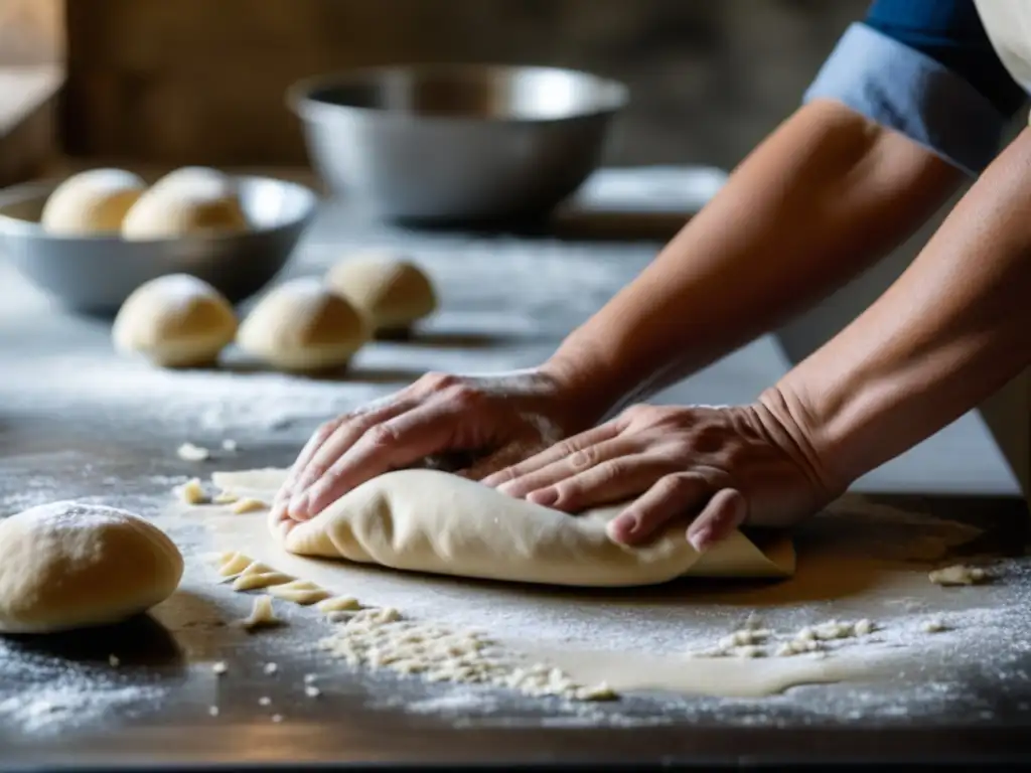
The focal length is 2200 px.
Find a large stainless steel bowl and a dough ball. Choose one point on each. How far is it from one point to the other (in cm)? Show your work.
Large stainless steel bowl: pixel (455, 136), depth ~ 191.7 cm
Dough ball: pixel (303, 328), depth ~ 156.1 cm
Gap in the image plane ~ 20.1 cm
Depth gap = 191.7 - 156.1 = 35.6 cm
Total distance = sqrt(gap in the image plane**2 + depth gap**2) = sqrt(20.1**2 + 35.6**2) = 40.9 cm
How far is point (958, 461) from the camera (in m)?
1.453
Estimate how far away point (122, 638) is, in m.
1.148
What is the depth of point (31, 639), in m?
1.144
